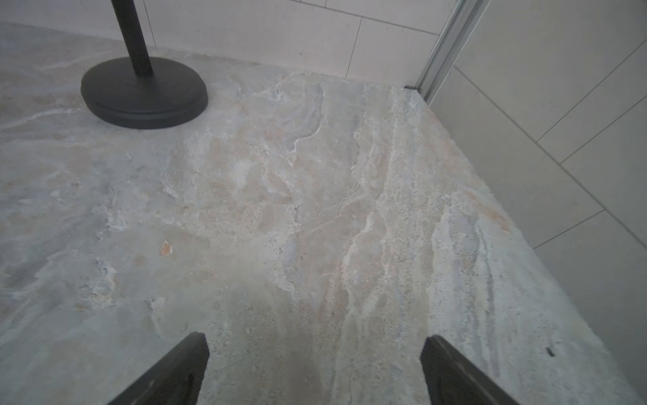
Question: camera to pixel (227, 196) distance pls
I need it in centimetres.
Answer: It's 20.3 centimetres away.

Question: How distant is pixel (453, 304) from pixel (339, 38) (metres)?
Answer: About 0.391 metres apart.

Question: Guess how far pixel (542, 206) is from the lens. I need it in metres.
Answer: Around 0.248 metres.

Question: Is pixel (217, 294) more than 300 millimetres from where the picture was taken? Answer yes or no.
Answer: no

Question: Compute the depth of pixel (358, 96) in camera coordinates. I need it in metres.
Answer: Maybe 0.377 metres.

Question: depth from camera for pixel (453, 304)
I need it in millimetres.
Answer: Depth: 183 millimetres.

